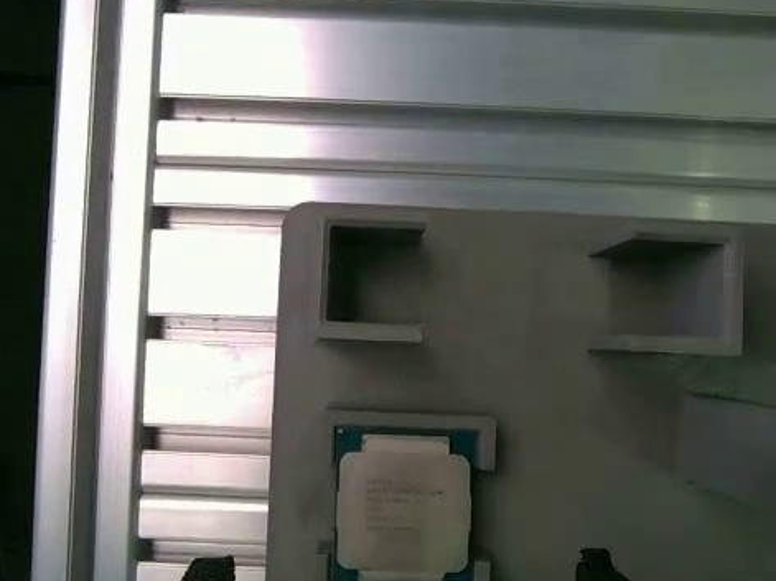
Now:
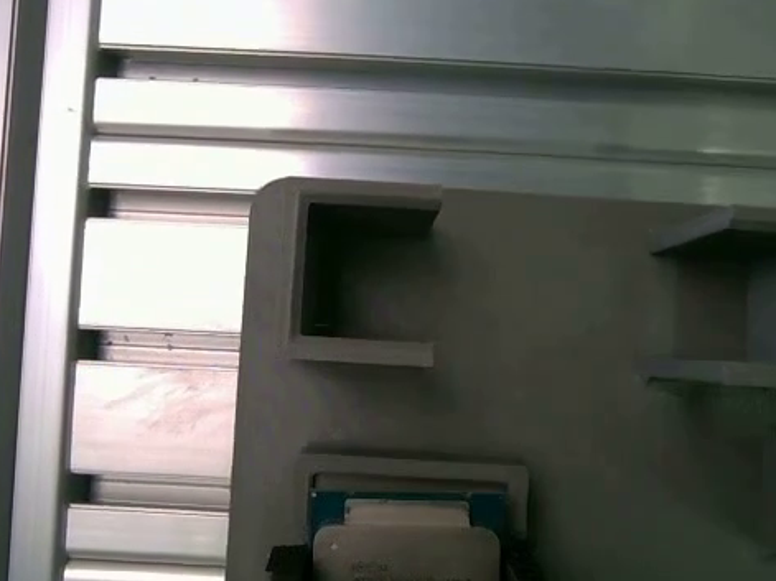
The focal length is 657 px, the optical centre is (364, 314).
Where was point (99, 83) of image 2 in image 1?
[160, 124]
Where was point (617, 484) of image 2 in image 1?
[564, 430]
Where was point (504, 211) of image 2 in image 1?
[476, 222]
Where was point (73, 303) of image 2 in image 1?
[143, 296]
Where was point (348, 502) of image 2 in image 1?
[364, 436]
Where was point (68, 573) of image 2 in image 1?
[142, 504]
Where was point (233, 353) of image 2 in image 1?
[265, 333]
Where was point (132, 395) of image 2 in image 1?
[190, 367]
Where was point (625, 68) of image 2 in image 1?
[570, 108]
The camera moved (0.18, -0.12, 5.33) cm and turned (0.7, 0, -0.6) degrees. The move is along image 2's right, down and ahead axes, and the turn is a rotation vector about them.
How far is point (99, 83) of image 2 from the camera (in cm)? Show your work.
Same point in image 1: (160, 124)
Lens distortion: small
Corrected for the turn = (160, 124) rotated by (-0.7, 0, 0.6) degrees = (163, 131)
Parallax in x = 163 - 99 = 64 px
Pixels from centre = 163 - 364 = -201 px
Depth = (focal length × move right - pixels from centre × move ahead) / parallax = (657 × 0.18 - (-201) × 5.33) / 64 = (118.26 - (-1071.33)) / 64 = 1189.59 / 64 = 18.6 cm
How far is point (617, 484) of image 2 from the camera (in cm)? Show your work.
Same point in image 1: (564, 430)
Lens distortion: small
Corrected for the turn = (564, 430) rotated by (-0.7, 0, 0.6) degrees = (563, 440)
Parallax in x = 563 - 617 = -54 px
Pixels from centre = 563 - 364 = 199 px
Depth = (focal length × move right - pixels from centre × move ahead) / parallax = (657 × 0.18 - 199 × 5.33) / (-54) = (118.26 - 1060.67) / (-54) = -942.41 / (-54) = 17.5 cm
